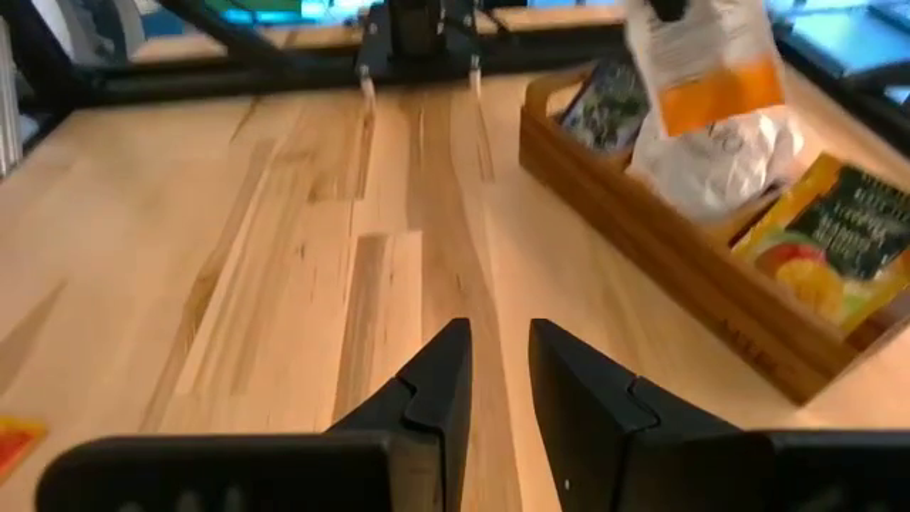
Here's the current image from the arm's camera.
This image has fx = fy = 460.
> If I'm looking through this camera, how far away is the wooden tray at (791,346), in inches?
Roughly 8.2 inches.
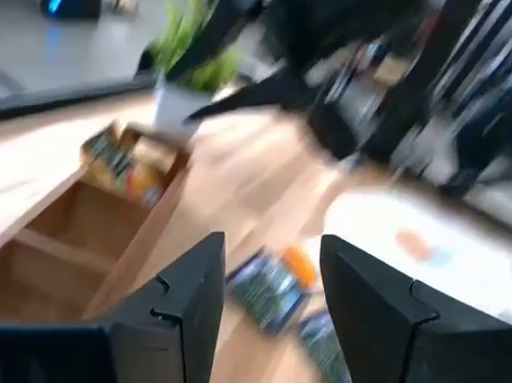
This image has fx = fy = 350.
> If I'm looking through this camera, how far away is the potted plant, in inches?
Roughly 17.0 inches.
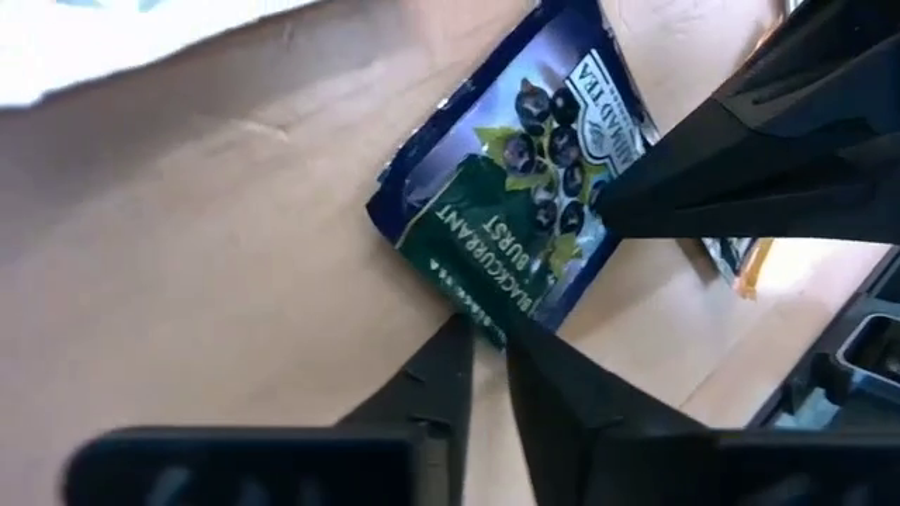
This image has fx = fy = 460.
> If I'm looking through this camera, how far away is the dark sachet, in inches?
Roughly 3.9 inches.
